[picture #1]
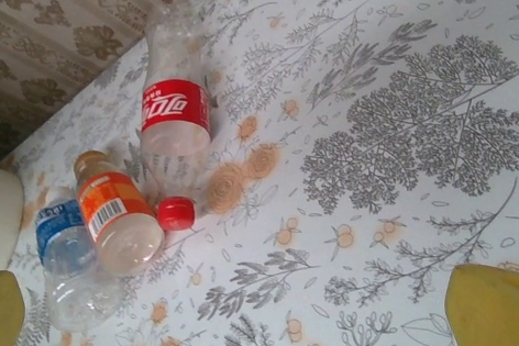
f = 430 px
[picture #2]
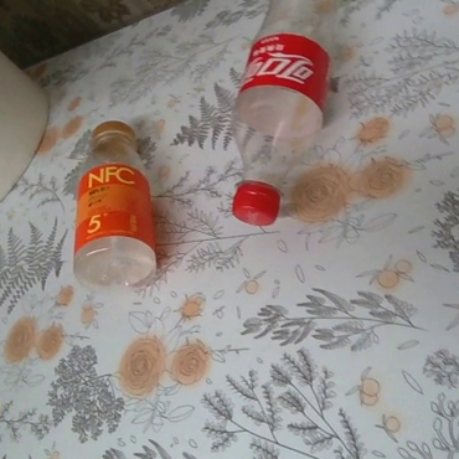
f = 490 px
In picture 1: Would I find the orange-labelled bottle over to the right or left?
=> left
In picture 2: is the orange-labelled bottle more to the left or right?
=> left
